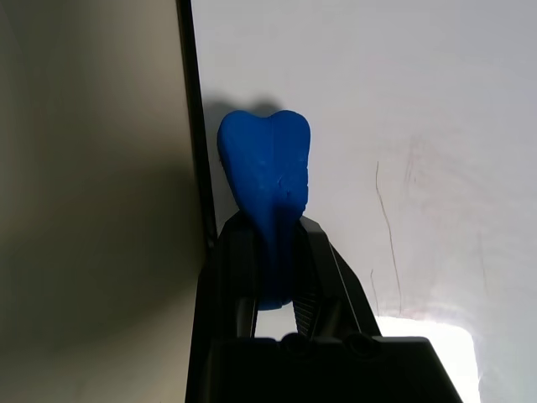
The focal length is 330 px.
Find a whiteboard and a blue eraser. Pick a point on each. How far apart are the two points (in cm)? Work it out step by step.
Whiteboard: at (418, 88), depth: about 15.3 cm
Blue eraser: at (263, 151), depth: about 12.0 cm
Offset across the image: about 8.0 cm
Depth offset = 15.3 - 12.0 = 3.3 cm
Straight-line distance = sqrt(offset across the image^2 + depth offset^2) = sqrt(8.0^2 + 3.3^2) = 8.7 cm
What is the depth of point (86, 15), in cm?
13.4
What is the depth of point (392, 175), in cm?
15.3
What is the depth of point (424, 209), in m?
0.155
